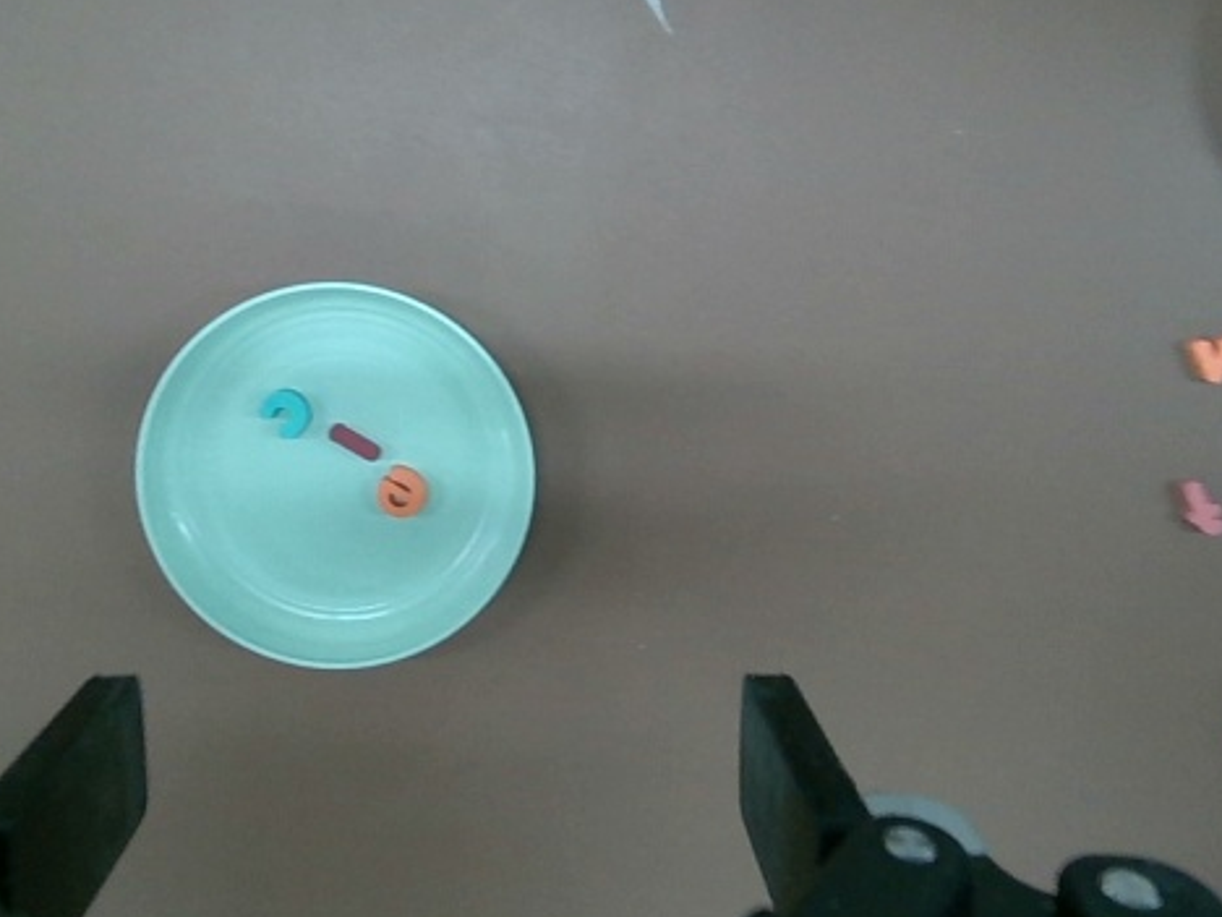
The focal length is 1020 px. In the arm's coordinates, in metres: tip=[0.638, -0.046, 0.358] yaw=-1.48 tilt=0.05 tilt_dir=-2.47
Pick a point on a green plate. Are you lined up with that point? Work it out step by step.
Green plate: pixel (335, 466)
Going straight down, the gripper lands at: (470, 352)
Offset right in the picture: about -0.072 m
Offset up in the picture: about -0.061 m
Picture right, in the arm's axes = (cos(yaw), sin(yaw)) = (cos(-1.48), sin(-1.48)) = (0.091, -0.996)
Picture up, in the arm's axes = (-sin(yaw), cos(yaw)) = (0.996, 0.091)
Move = offset right * picture right + offset up * picture up = -0.072 * (0.091, -0.996) + (-0.061) * (0.996, 0.091) = (-0.067, 0.066) m
Goal = tip + move = (0.638, -0.046) + (-0.067, 0.066) = (0.571, 0.020) m
Length of the move = sqrt((-0.067)^2 + 0.066^2) = 0.094 m
Lined up (within 0.02 m)? 0.094 >= 0.02, so no
